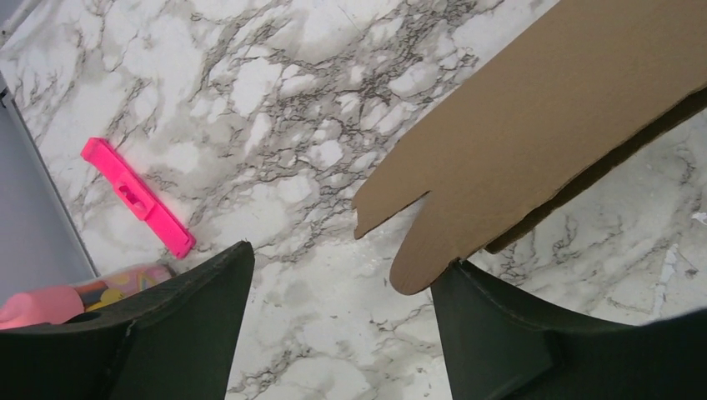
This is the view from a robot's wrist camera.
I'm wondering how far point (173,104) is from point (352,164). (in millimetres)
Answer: 195 millimetres
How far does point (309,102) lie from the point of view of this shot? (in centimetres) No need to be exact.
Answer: 31 centimetres
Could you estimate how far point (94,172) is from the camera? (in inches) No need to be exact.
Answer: 15 inches
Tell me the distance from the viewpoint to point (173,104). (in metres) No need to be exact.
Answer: 0.35 metres
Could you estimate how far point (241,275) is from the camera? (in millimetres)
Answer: 134 millimetres
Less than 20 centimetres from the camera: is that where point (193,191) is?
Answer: nope
